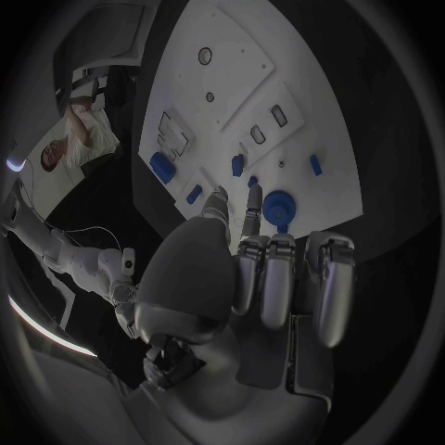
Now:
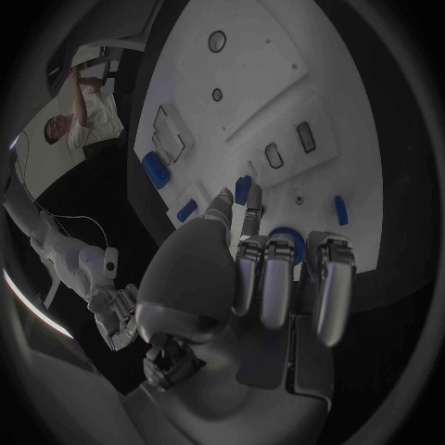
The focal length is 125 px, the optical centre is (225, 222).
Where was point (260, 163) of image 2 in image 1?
[248, 142]
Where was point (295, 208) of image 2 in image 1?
[279, 171]
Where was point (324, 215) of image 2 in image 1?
[305, 173]
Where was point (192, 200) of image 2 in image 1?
[197, 185]
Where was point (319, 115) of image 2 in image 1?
[286, 97]
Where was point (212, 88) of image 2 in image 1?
[206, 92]
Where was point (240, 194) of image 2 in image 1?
[236, 167]
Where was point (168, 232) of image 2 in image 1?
[174, 225]
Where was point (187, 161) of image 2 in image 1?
[190, 154]
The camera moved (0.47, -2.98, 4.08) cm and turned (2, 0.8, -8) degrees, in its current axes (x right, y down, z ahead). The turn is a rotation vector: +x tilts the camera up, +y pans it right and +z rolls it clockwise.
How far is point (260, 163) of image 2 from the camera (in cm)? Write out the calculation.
In image 1: (248, 142)
Lens distortion: too large to triangulate
Estimated depth ≈ 13.2 cm
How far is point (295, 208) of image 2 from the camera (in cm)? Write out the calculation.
In image 1: (279, 171)
Lens distortion: too large to triangulate
Estimated depth ≈ 14.4 cm
